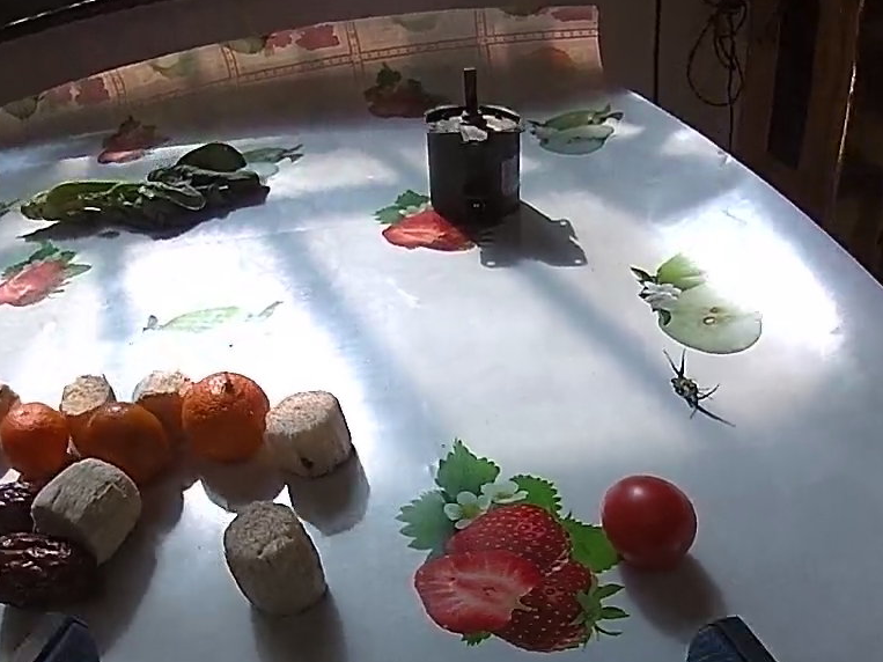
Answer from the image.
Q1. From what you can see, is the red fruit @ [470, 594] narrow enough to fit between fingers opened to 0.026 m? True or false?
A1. false

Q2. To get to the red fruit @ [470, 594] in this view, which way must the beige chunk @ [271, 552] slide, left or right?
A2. right

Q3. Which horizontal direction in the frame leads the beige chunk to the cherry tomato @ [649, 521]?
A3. right

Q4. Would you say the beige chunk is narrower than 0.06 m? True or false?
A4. true

